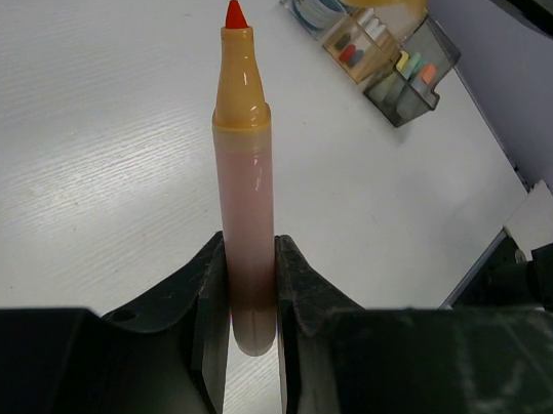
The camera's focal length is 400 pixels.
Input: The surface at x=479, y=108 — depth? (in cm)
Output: 71.8 cm.
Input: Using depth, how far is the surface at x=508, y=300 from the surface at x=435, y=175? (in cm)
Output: 19.4 cm.
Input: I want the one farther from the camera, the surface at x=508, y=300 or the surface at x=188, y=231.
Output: The surface at x=508, y=300.
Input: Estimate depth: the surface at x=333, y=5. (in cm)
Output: 48.9 cm.
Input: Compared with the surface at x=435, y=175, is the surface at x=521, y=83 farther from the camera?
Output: Yes.
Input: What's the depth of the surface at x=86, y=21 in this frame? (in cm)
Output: 37.4 cm.
